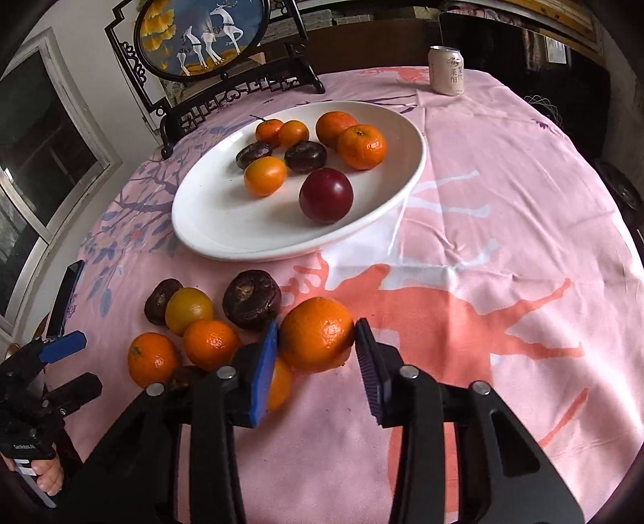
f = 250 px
Estimate the distance from the camera to the orange near (317, 334). Answer "absent" if you can't see it.
10.7 centimeters

Where along the depth axis is the plate near (209, 226), counting from the camera? Answer "absent" if you can't see it.
21.5 centimeters

Of the two, the surface at (267, 375) and the surface at (437, 396), which one is farther back?
the surface at (267, 375)

